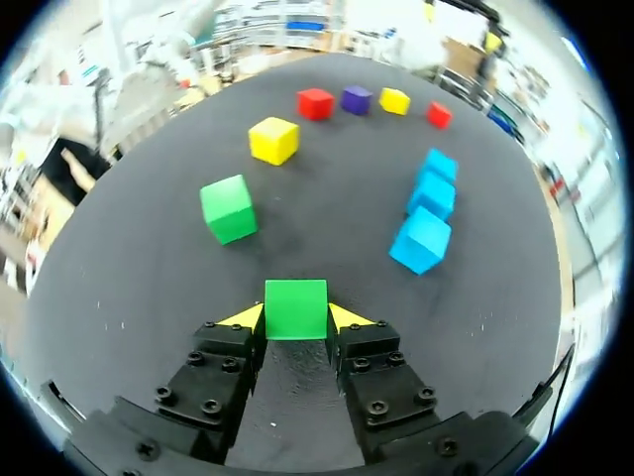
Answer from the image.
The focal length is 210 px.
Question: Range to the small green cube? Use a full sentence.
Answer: The camera depth at the small green cube is 9.6 centimeters.

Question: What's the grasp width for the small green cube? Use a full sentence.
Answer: To fit around the small green cube, the fingers should spread 3.0 centimeters.

